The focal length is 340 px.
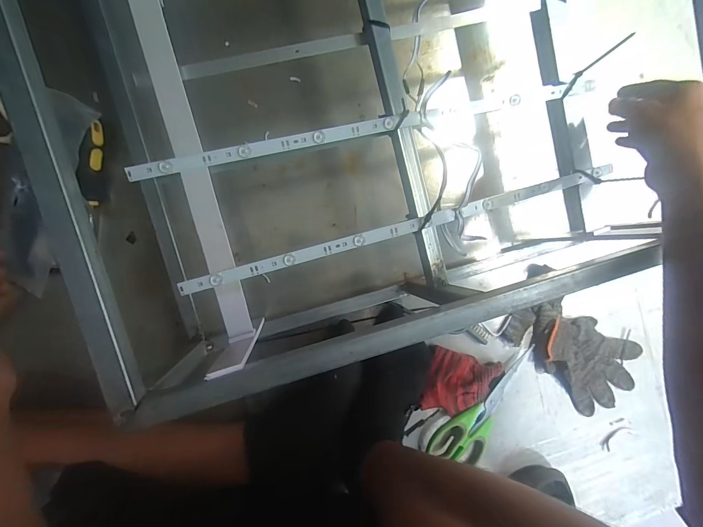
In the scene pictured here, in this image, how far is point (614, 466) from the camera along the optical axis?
55.3 cm

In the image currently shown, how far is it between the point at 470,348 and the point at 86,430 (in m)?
0.485

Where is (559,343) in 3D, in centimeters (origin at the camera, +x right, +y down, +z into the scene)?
(30.7, 11.8, 50.0)

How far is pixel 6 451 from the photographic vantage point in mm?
227

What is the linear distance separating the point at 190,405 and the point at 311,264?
25.8 centimetres

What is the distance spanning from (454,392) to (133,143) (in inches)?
20.97

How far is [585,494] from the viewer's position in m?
0.556

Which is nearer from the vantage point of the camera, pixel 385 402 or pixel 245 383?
pixel 245 383

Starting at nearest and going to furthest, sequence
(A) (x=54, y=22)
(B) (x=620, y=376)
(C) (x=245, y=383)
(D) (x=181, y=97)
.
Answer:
1. (C) (x=245, y=383)
2. (D) (x=181, y=97)
3. (A) (x=54, y=22)
4. (B) (x=620, y=376)

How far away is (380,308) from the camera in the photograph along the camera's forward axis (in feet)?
1.606

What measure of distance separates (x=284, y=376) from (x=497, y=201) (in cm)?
30.4

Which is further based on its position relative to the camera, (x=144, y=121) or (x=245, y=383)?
(x=144, y=121)

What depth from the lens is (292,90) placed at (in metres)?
0.451

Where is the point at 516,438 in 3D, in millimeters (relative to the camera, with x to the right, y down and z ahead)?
(261, 278, 536)

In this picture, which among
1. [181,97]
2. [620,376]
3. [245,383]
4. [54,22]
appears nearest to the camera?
[245,383]

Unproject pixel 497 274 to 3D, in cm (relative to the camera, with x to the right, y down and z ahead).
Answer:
(22.7, 1.7, 52.7)

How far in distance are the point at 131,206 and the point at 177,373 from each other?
25.2cm

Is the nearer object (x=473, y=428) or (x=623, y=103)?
(x=623, y=103)

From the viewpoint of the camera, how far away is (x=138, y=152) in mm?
405

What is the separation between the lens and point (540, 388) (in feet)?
1.747

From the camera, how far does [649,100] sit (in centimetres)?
32.2

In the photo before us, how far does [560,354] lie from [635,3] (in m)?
0.547

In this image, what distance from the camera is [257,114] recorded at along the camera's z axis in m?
0.446
